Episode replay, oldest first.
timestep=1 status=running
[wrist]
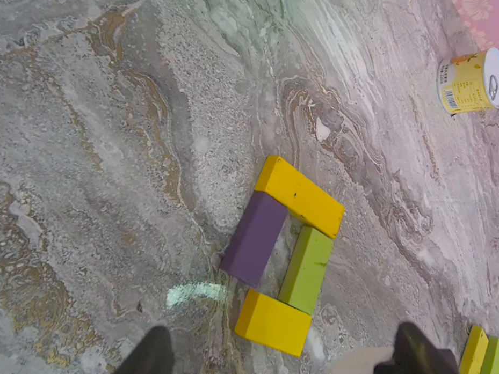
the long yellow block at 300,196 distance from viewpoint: 30 cm
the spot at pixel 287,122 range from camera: 31 cm
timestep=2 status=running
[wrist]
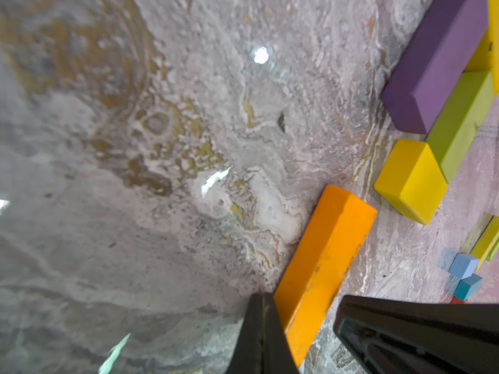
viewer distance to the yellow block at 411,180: 11 cm
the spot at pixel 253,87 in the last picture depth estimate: 7 cm
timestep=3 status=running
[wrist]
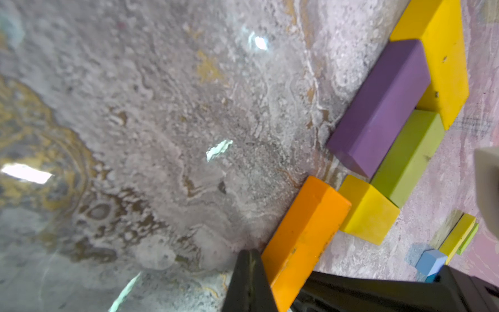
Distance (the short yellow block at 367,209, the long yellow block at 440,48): 9 cm
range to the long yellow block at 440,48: 10 cm
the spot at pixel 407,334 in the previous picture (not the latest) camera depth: 8 cm
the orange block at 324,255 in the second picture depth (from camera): 9 cm
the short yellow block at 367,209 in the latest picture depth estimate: 11 cm
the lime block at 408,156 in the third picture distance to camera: 12 cm
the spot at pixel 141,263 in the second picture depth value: 7 cm
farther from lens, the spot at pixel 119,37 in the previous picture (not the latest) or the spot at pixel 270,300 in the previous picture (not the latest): the spot at pixel 270,300 in the previous picture (not the latest)
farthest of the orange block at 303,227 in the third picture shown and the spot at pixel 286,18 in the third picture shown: the orange block at 303,227 in the third picture shown
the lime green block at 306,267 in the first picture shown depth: 31 cm
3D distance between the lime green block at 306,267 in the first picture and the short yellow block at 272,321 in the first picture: 5 cm
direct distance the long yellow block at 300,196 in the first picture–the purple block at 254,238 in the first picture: 5 cm
